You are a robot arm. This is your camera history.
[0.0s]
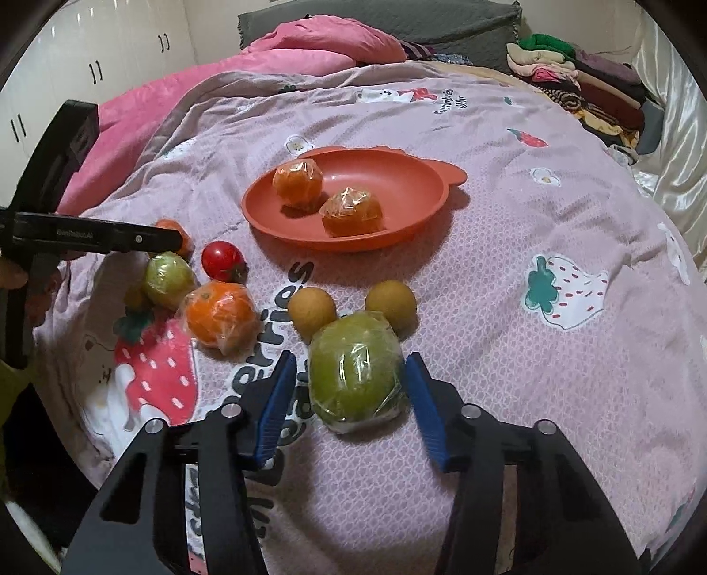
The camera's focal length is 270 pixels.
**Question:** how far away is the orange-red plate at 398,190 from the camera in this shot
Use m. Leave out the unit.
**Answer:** 0.196

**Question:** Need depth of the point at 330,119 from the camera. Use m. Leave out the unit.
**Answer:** 0.297

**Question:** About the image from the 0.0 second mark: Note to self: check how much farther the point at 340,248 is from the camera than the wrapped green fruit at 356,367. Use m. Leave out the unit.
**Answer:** 0.042

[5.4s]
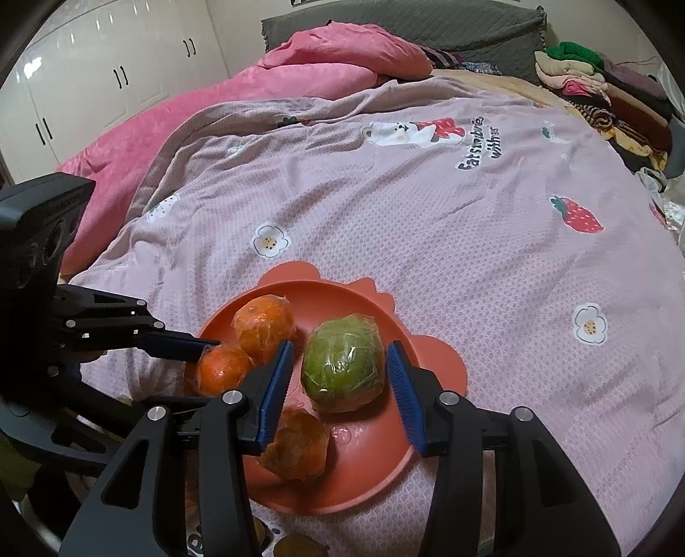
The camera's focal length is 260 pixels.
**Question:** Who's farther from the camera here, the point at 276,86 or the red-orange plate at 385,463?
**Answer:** point at 276,86

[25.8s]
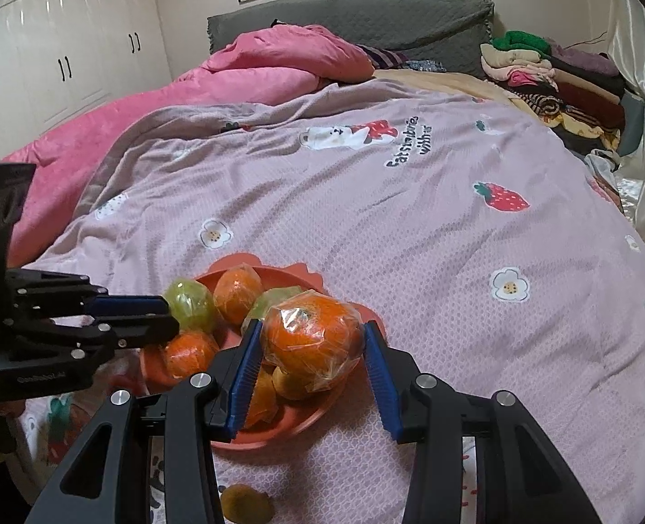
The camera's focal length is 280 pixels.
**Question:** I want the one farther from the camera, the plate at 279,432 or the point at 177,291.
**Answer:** point at 177,291

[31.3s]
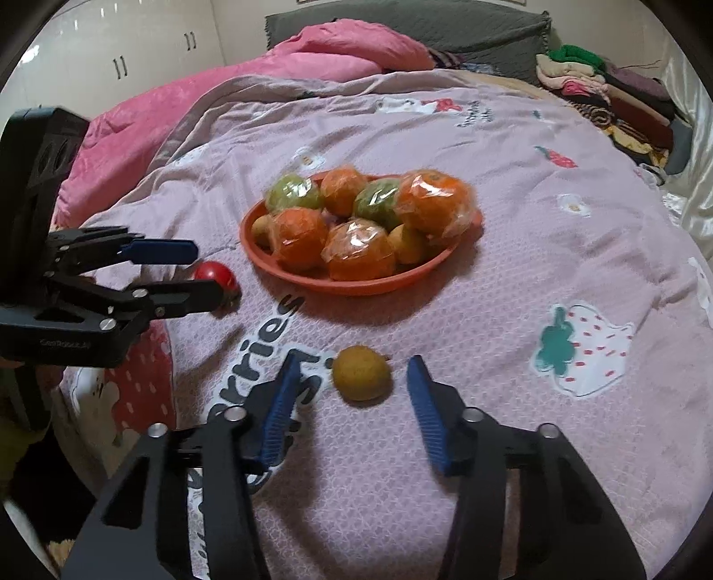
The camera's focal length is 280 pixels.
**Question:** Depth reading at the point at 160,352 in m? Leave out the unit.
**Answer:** 0.141

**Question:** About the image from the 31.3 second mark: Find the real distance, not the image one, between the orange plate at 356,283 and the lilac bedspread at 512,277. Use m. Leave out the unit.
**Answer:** 0.090

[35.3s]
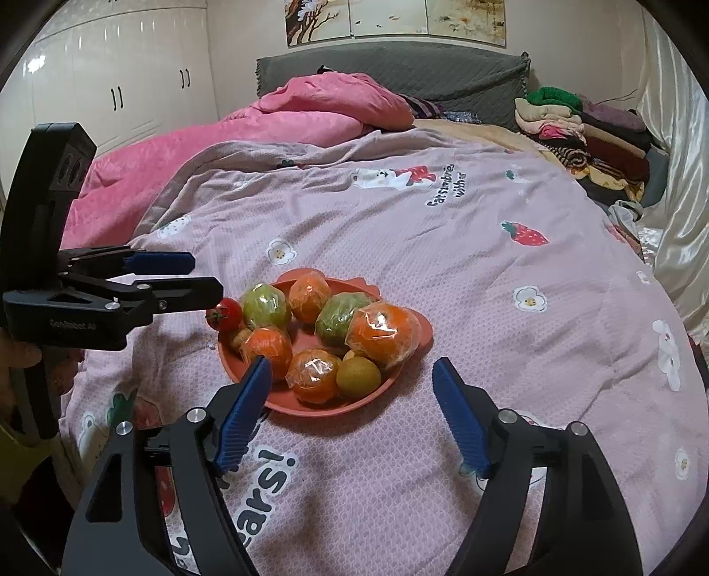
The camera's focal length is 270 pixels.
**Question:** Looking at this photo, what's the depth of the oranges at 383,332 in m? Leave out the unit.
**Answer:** 0.156

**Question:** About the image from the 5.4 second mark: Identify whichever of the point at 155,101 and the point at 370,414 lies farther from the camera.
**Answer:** point at 155,101

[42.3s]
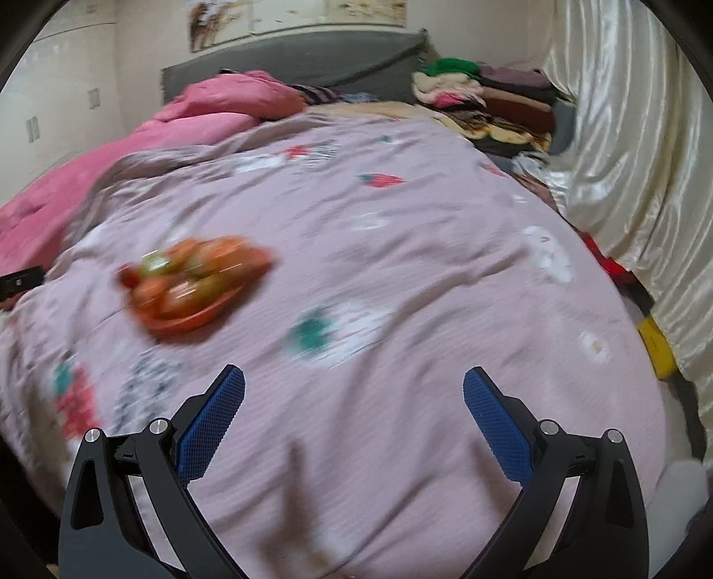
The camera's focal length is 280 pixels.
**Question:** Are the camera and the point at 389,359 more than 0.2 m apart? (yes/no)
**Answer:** No

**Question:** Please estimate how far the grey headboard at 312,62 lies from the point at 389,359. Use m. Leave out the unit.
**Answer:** 2.124

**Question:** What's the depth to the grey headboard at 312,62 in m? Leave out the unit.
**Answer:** 1.417

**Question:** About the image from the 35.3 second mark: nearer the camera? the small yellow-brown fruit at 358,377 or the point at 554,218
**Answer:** small yellow-brown fruit at 358,377

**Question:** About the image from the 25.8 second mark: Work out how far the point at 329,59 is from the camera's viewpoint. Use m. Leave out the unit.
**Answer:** 0.748

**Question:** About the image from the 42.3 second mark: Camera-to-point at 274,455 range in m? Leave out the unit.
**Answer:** 0.131

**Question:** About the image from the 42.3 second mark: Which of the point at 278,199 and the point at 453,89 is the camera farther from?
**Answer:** point at 453,89

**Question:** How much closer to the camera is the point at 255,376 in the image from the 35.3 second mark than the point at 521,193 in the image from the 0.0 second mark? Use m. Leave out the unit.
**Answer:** 0.094

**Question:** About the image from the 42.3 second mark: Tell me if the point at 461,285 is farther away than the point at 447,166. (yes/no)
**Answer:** No

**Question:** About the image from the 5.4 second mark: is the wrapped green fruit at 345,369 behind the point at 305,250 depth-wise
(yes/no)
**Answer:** No

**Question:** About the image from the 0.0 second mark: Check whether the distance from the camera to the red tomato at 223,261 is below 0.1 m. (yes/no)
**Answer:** No

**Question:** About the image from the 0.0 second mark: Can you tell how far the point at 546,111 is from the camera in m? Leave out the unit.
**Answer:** 0.416

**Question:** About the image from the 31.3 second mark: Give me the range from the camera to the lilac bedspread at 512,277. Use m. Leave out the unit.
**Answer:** 0.136

